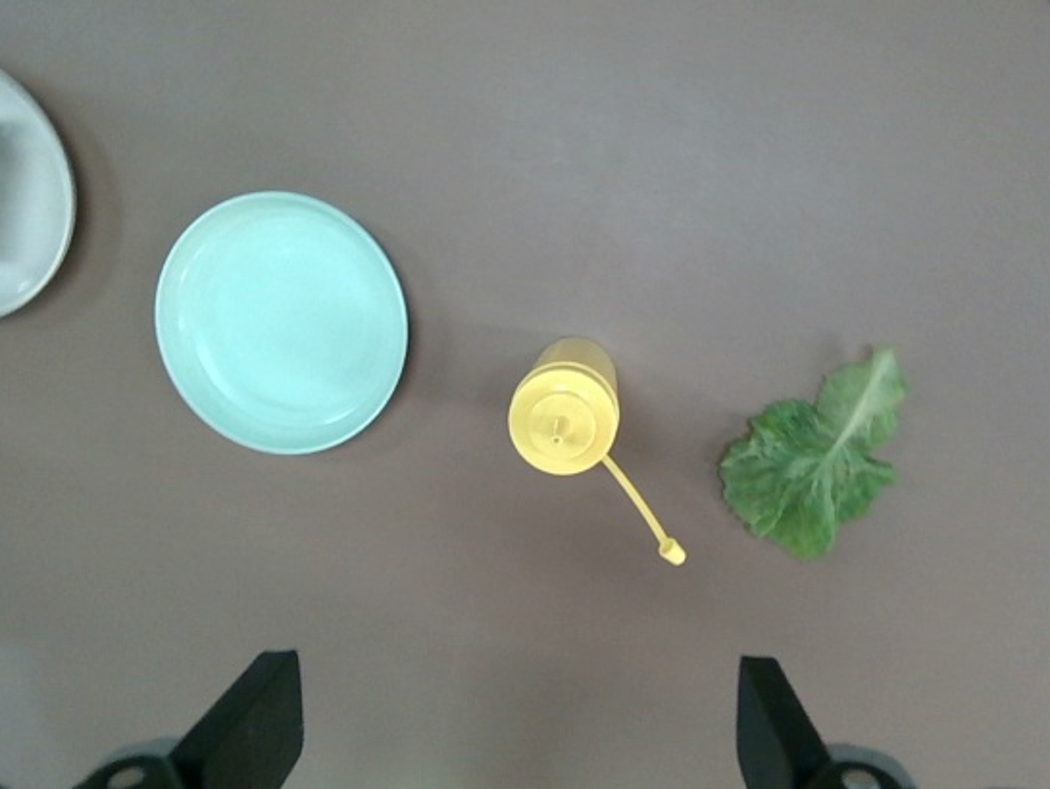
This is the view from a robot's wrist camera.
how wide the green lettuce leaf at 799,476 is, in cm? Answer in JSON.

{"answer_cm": 10.5}

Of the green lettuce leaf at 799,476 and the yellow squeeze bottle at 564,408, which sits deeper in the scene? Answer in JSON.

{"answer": "green lettuce leaf"}

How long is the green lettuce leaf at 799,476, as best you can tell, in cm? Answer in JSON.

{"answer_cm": 16.3}

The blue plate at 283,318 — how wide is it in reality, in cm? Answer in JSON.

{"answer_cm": 19.6}

